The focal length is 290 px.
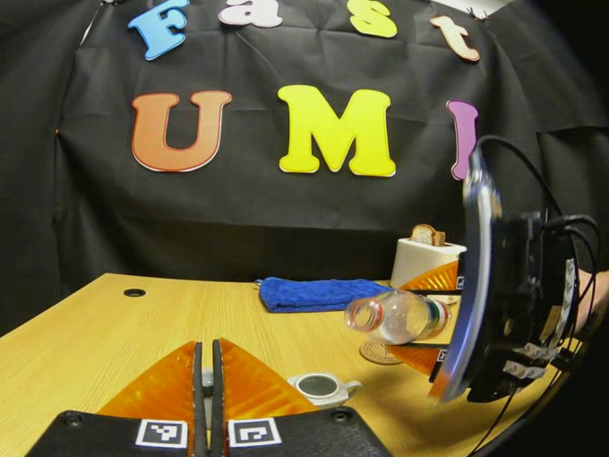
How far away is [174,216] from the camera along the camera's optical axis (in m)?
0.735

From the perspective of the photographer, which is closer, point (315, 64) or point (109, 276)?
point (109, 276)

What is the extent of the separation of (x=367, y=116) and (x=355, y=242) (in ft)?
1.438

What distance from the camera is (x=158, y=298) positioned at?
0.569 metres

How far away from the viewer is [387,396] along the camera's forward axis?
311 mm

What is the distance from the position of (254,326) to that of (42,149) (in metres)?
0.863

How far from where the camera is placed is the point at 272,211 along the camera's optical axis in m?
0.788

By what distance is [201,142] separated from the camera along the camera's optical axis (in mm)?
761

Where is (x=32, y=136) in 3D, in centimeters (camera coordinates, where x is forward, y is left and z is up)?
(52.5, 78.6, 33.4)

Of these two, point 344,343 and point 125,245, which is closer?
point 344,343

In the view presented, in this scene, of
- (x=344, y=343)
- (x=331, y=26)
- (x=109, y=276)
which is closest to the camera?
(x=344, y=343)

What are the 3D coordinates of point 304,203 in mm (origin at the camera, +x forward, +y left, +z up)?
(804, 0, 77)

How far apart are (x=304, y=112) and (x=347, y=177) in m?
0.255

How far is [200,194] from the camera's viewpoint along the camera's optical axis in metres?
0.754

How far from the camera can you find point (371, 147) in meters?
0.837

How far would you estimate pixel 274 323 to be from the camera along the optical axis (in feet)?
1.755

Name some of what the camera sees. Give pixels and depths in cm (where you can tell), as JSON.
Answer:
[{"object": "round coaster", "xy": [380, 353], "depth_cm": 43.0}, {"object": "blue towel", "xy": [319, 293], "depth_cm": 67.5}, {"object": "white teapot", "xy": [322, 388], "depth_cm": 24.9}, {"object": "white toaster", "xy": [424, 259], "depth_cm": 68.4}, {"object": "clear water bottle", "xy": [395, 317]}, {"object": "lid", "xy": [208, 383]}]

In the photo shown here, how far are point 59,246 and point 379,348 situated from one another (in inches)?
36.97
